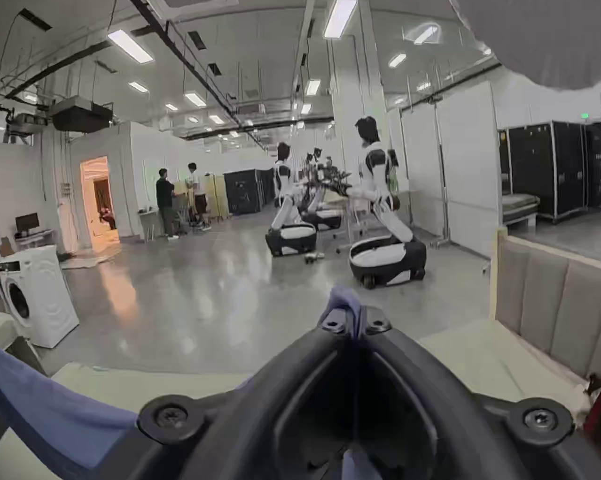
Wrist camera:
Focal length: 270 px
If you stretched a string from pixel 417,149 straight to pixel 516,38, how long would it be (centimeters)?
290.5cm or so.
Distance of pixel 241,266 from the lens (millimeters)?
That's 3656mm.
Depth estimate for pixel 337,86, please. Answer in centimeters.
It's about 513.8cm away.
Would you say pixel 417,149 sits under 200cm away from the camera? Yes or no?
No
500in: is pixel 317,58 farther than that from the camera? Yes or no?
No
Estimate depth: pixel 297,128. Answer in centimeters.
Roughly 712.5cm from the viewpoint.
